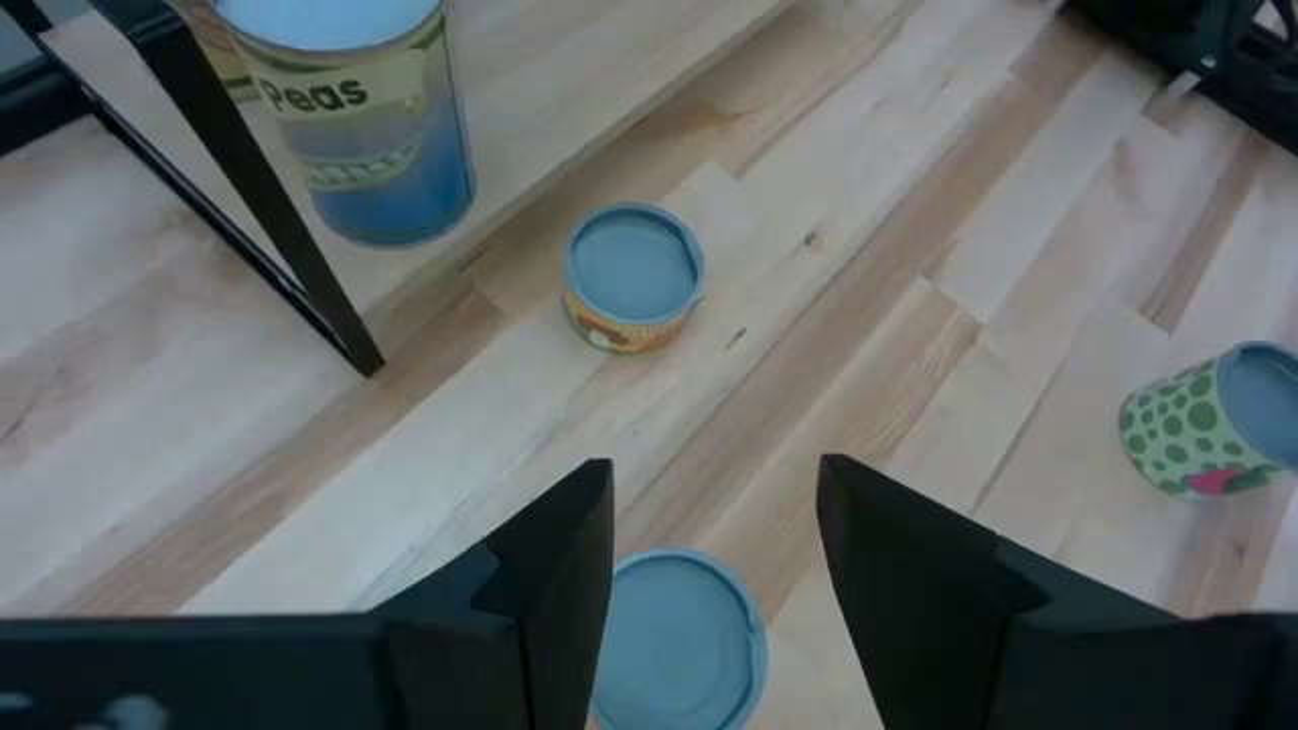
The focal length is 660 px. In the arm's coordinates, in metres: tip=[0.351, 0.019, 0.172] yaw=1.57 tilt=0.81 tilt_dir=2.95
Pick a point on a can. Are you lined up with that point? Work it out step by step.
Can: at (680, 639)
Going straight down, the gripper lands at: (597, 603)
Gap right in the image: about 0.023 m
Gap up in the image: about -0.017 m
Image right, in the arm's axes = (cos(yaw), sin(yaw)) = (cos(1.57), sin(1.57)) = (0.001, 1.000)
Image up, in the arm's axes = (-sin(yaw), cos(yaw)) = (-1.000, 0.001)
Move = gap right * image right + gap up * image up = 0.023 * (0.001, 1.000) + (-0.017) * (-1.000, 0.001) = (0.017, 0.023) m
Target = tip + move = (0.351, 0.019) + (0.017, 0.023) = (0.368, 0.042) m
Length of the move = sqrt(0.017^2 + 0.023^2) = 0.029 m
Lined up (within 0.02 m)? 0.029 >= 0.02, so no
